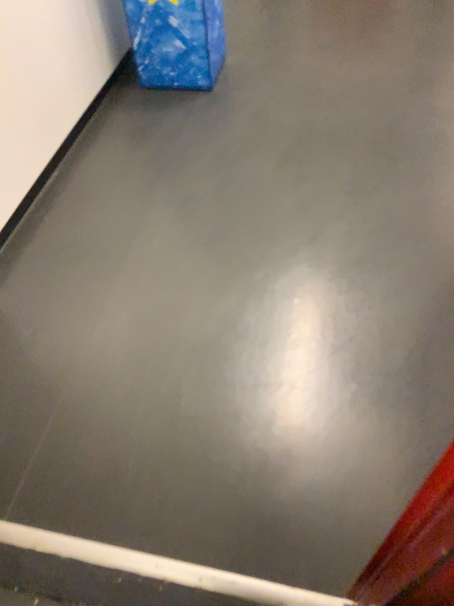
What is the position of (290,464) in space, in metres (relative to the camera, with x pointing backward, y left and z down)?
(-1.22, -0.16, 0.41)

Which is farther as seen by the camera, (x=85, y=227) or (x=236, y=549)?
(x=85, y=227)

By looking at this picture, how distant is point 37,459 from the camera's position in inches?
50.0

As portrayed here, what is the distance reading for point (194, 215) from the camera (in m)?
1.84

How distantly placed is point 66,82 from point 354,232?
129cm

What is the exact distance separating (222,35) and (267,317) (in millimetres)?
1741

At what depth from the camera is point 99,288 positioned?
1635 millimetres

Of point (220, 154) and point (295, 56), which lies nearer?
point (220, 154)

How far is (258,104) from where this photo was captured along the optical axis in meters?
2.31

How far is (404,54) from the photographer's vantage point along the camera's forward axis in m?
2.52

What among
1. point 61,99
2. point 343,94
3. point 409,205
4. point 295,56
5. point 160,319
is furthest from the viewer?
point 295,56

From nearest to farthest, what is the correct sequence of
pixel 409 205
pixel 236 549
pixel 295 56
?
pixel 236 549
pixel 409 205
pixel 295 56

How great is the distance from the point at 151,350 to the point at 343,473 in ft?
2.06

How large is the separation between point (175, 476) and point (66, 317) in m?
0.64

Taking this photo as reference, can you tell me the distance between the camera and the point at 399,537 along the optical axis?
62 cm

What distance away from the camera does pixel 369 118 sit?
2.18 m

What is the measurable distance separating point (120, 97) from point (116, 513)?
1973mm

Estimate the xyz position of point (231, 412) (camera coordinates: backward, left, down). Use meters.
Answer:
(-1.32, -0.02, 0.31)

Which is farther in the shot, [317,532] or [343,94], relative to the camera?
[343,94]

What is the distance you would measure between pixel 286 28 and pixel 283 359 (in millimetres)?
2176

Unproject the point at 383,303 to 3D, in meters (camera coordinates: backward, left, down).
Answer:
(-1.52, -0.48, 0.02)

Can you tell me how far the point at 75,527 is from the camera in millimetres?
1155

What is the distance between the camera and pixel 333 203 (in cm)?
183
